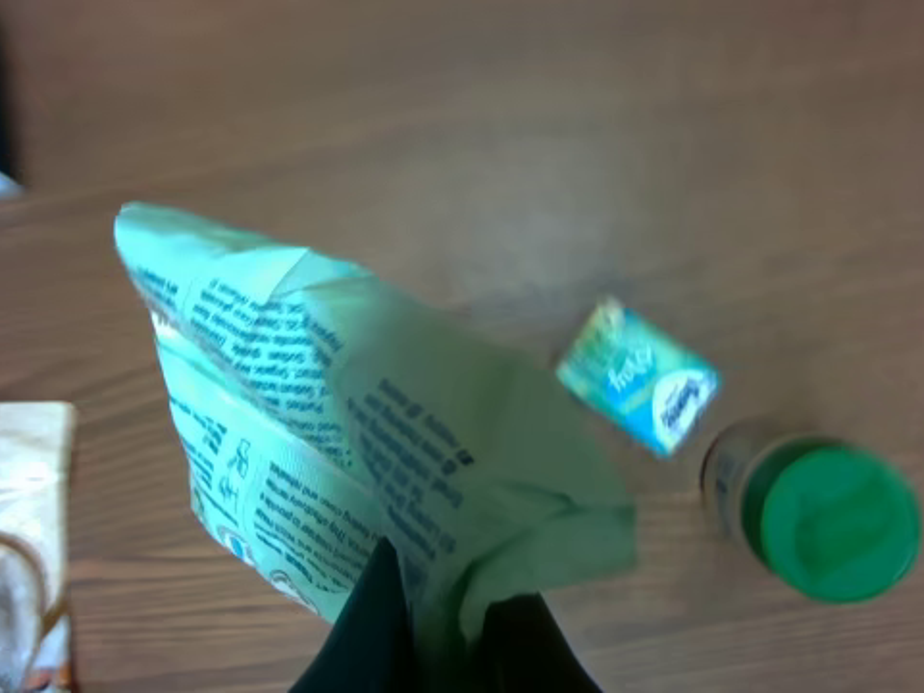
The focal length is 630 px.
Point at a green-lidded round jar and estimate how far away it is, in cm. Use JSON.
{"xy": [807, 497], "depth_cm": 25.7}
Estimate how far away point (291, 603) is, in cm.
35.9
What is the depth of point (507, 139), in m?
0.349
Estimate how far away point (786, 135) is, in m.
0.339
